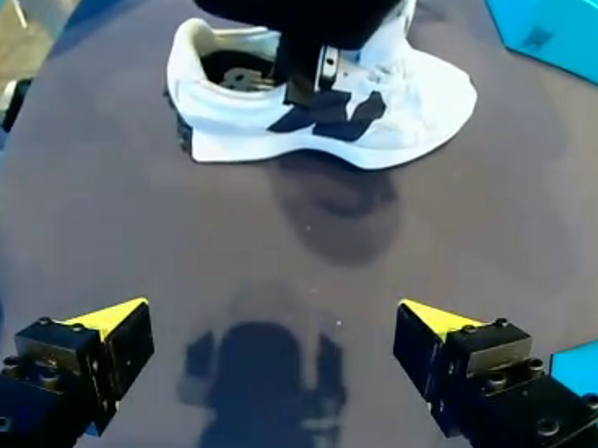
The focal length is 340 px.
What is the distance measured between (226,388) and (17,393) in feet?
0.76

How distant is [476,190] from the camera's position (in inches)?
12.60

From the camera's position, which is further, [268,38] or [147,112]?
[147,112]

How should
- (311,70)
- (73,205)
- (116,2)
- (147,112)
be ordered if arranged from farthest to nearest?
(116,2)
(147,112)
(73,205)
(311,70)

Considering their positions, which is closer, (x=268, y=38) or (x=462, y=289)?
(x=268, y=38)

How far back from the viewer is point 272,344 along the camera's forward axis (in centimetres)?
27.1

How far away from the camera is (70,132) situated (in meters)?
0.30

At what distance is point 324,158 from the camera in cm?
31.6

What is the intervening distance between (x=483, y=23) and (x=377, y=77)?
1.058 ft

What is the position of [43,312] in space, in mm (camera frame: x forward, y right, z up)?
(255, -242, -95)

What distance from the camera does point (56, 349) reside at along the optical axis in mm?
64

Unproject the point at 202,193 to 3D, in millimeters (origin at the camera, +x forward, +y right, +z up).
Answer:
(298, -87, 26)

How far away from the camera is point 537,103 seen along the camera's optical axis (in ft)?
1.19

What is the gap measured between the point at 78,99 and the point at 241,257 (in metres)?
0.26

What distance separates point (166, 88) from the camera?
0.32 metres

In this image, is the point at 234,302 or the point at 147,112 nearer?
the point at 234,302

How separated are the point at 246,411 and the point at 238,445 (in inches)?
1.37

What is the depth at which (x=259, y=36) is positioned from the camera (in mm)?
259

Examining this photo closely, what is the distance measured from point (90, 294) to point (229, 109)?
20.7 cm

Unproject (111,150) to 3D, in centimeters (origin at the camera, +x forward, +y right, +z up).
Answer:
(30.1, -18.8, 7.1)

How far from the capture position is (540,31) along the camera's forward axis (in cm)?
33.2

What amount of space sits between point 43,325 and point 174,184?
0.24 meters

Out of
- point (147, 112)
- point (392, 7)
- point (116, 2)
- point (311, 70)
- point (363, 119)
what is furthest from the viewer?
point (116, 2)
